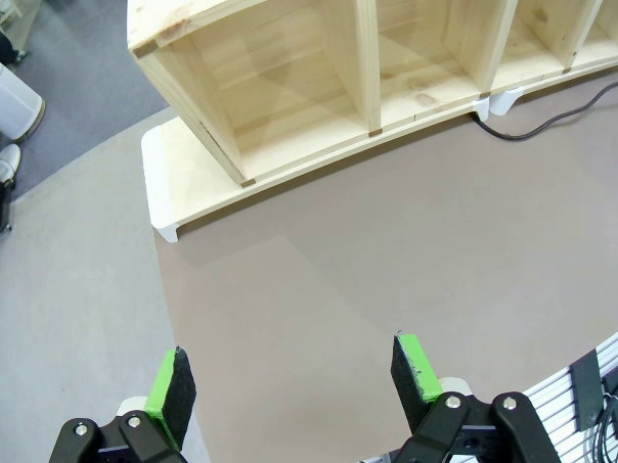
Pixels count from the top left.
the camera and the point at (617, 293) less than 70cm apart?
Yes.
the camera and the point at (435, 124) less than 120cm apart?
Yes.
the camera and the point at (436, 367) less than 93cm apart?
Yes.
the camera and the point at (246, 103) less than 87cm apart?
Yes.
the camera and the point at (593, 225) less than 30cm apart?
No.
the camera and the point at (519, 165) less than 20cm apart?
No.
